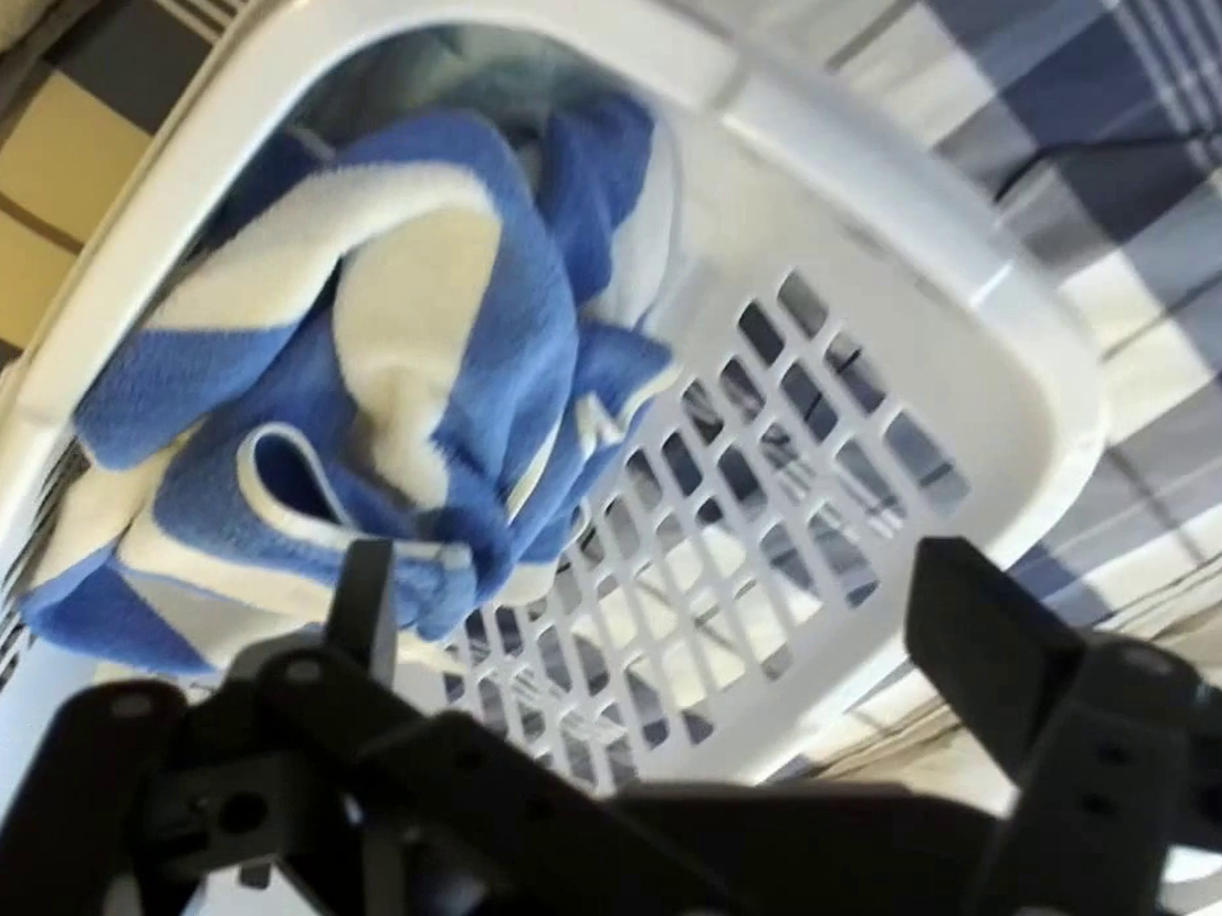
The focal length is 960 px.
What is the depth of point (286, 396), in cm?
38.2
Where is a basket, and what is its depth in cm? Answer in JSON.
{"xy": [877, 419], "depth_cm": 49.1}
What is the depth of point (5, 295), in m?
0.556
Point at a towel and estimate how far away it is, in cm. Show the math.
Pixel: (387, 375)
Opposite edges: (84, 398), (673, 372)
Apparent span = sqrt((673 - 84)^2 + (398 - 372)^2) = 590 px
Actual span ≈ 25.2 cm
Distance = focal length * actual span / apparent span = 960 * 25.2 / 590 = 41.0 cm
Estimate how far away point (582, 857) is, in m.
0.078
